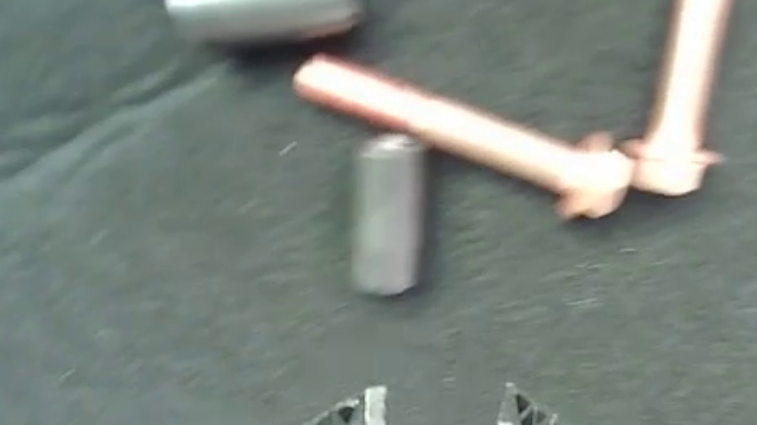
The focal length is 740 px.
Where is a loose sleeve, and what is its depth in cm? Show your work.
Position in the image: (388, 214)
Edge pixels: (389, 134), (389, 297)
Size in pixels = 297 - 134 = 163 px
Actual size ≈ 3.9 cm
Depth = focal length * actual size / size in pixels = 740 * 3.9 / 163 = 17.7 cm
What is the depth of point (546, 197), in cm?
17.1
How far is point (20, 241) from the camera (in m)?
0.18
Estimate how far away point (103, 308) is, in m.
0.18
